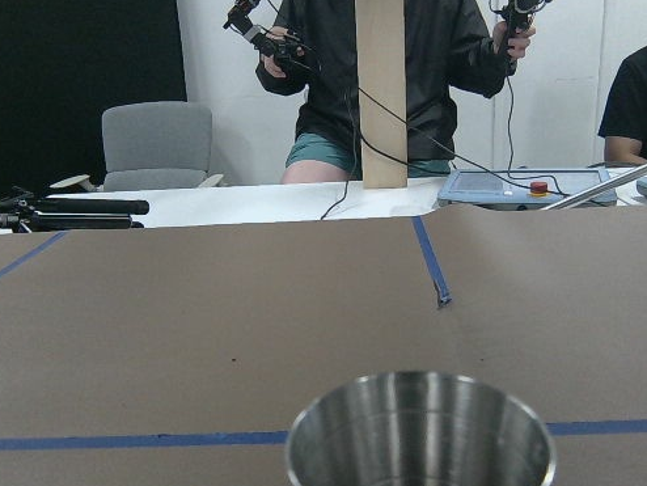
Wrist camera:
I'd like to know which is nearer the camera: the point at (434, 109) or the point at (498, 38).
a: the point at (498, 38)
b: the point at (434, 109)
a
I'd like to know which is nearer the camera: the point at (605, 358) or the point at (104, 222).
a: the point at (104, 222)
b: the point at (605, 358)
b
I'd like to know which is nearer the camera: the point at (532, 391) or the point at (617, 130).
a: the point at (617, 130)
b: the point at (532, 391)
b
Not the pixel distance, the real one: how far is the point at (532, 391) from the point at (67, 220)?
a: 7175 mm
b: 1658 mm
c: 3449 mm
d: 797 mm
d
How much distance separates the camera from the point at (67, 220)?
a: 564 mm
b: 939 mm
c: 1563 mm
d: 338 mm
b
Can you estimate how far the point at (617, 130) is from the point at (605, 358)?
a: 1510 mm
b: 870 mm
a
